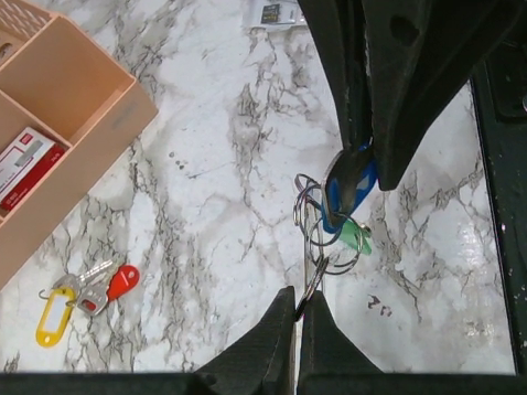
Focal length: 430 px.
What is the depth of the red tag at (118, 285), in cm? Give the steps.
Real span ≈ 3.0 cm
Edges: (108, 296), (135, 268)
Apparent span = √((135 − 108)² + (296 − 268)²) = 39 px
Depth = focal length × real span ÷ apparent span = 430 × 3.0 ÷ 39 = 33.1 cm
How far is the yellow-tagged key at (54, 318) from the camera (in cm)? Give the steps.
Real span ≈ 4.7 cm
Edges: (45, 345), (66, 288)
Apparent span = √((66 − 45)² + (345 − 288)²) = 61 px
Depth = focal length × real span ÷ apparent span = 430 × 4.7 ÷ 61 = 33.1 cm
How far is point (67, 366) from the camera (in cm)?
33.0
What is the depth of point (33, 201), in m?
0.353
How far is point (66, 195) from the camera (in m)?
0.376
